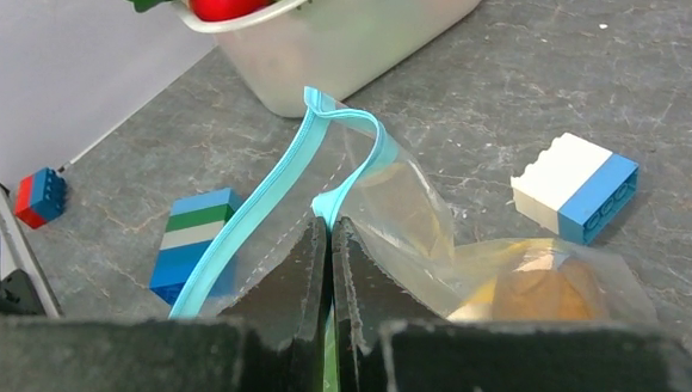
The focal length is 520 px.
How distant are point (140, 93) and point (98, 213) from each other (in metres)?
0.243

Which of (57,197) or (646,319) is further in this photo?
(57,197)

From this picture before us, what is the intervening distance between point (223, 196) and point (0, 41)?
0.405 meters

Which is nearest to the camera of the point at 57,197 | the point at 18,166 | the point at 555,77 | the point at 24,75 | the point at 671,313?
the point at 671,313

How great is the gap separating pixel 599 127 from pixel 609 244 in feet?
0.368

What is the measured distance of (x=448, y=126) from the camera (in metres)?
0.484

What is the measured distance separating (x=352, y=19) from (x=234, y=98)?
0.219 metres

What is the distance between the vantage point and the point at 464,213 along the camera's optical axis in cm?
41.8

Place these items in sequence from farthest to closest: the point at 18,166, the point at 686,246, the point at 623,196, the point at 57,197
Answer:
the point at 18,166 → the point at 57,197 → the point at 623,196 → the point at 686,246

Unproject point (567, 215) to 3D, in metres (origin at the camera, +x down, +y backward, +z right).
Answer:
(0.013, -0.352, 0.150)

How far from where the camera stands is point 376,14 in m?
0.488

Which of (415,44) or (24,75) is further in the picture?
(24,75)

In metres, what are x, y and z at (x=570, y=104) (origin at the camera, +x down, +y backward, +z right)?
(-0.080, -0.451, 0.197)

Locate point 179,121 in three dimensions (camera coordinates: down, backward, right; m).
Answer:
(-0.095, -0.646, -0.212)

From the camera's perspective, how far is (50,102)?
2.291ft

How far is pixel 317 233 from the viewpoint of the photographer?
0.129m

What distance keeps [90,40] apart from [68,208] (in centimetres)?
24.6

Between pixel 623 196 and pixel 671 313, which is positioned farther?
pixel 623 196

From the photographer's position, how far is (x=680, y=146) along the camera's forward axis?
39.1 cm

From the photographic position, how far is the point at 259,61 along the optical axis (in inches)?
19.11

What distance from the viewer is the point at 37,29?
0.646m

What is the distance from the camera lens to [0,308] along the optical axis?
45.4 cm

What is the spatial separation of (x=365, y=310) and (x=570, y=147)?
347 millimetres
